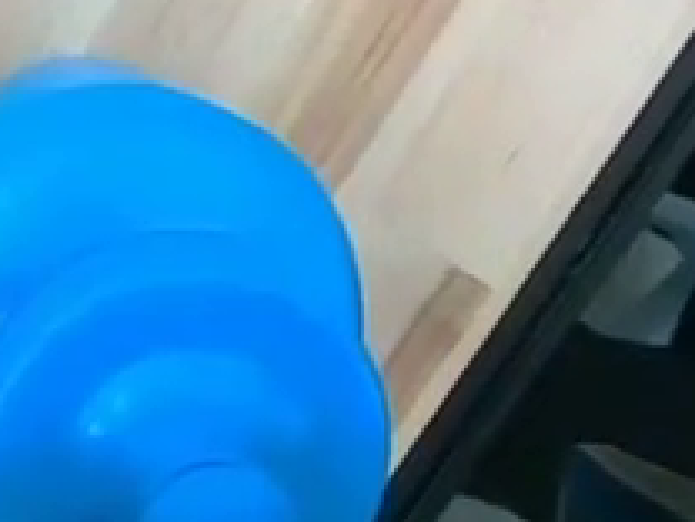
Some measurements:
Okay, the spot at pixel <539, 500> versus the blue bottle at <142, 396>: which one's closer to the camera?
The blue bottle at <142, 396>
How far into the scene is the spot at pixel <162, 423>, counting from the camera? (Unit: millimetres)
108 millimetres
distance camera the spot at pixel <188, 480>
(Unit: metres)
0.098 metres
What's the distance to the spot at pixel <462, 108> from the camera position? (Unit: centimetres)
30.8 centimetres
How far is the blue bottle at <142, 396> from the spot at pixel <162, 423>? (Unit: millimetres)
4 millimetres
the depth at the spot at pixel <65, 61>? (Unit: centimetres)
26.8 centimetres
